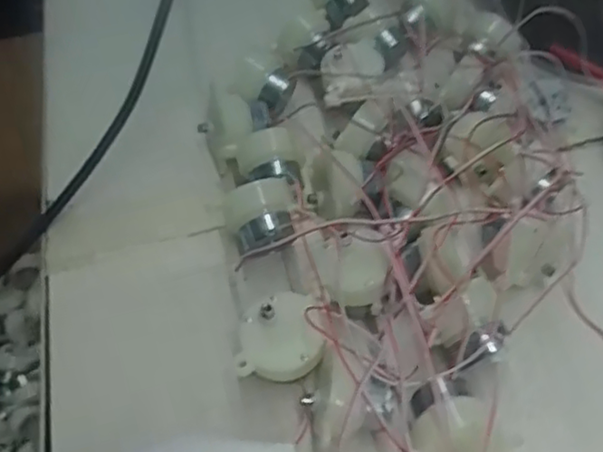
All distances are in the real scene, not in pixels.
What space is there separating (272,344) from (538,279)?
0.117 m

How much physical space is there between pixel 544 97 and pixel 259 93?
14.1cm

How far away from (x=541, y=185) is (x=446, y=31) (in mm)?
127

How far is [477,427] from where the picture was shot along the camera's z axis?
228mm

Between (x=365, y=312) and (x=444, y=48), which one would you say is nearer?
(x=365, y=312)

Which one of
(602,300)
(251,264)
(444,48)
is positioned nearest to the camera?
(602,300)

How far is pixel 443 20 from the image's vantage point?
0.377m

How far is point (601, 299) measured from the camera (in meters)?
0.275

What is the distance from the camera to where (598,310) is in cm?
27.3

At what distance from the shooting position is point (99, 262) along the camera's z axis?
31.4 centimetres

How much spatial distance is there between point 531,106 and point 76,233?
225 millimetres

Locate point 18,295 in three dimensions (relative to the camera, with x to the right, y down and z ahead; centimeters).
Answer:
(-27.6, 6.8, 69.5)

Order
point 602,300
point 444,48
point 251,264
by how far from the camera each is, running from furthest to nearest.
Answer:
point 444,48 > point 251,264 > point 602,300

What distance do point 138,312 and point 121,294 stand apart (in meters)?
0.011

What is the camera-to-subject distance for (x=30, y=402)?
0.634 meters

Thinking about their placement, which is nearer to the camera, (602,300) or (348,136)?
(602,300)

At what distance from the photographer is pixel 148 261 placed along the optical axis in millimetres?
313

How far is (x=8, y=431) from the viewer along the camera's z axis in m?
0.627

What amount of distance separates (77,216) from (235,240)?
7.9 centimetres

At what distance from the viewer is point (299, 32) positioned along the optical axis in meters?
0.360

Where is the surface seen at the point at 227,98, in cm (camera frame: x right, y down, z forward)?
(-3.6, -6.3, 33.1)

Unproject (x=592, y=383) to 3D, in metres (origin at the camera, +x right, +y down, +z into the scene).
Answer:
(0.118, 0.064, 0.262)
